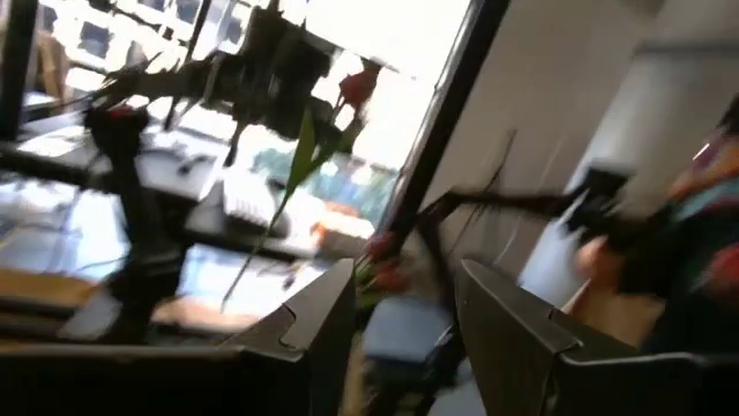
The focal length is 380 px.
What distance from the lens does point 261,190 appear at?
4.348 ft

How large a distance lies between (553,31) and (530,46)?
207mm

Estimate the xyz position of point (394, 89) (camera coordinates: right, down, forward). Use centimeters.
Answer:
(19.5, -112.7, 343.9)

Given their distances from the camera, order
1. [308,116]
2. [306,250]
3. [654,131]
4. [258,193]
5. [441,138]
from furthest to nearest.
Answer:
[654,131], [258,193], [306,250], [441,138], [308,116]

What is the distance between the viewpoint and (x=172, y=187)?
916 millimetres

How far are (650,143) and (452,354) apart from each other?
2759 mm

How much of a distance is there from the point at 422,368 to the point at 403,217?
16.17 inches

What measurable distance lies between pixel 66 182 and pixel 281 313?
3.284ft

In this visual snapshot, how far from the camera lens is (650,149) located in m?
2.684

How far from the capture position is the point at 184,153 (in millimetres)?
1181

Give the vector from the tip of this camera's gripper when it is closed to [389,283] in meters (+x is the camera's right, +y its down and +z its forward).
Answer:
(0.014, 0.085, 0.437)

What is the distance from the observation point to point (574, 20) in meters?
2.969

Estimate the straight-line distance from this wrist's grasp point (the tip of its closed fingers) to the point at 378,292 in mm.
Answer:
472

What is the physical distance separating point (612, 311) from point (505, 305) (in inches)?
75.64

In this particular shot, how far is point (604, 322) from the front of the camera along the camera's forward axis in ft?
5.450

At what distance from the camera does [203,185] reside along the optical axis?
3.288ft

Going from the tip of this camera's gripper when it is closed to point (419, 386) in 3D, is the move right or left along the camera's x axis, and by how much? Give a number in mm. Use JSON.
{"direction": "right", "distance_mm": 89}

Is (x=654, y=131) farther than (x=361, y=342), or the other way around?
(x=654, y=131)

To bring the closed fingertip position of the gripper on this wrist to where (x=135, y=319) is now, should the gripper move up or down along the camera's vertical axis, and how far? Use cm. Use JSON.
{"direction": "down", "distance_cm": 15.9}

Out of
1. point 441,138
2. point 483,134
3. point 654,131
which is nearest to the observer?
point 441,138

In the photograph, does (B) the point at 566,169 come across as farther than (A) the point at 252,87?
Yes

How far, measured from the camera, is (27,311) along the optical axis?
578mm

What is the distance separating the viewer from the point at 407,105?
3478mm

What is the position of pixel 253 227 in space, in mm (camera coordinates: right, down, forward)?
(-340, 43, 1062)

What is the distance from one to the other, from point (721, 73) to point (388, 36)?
2.420 m

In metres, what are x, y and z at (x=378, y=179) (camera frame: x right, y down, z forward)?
(0.047, -0.306, 3.544)
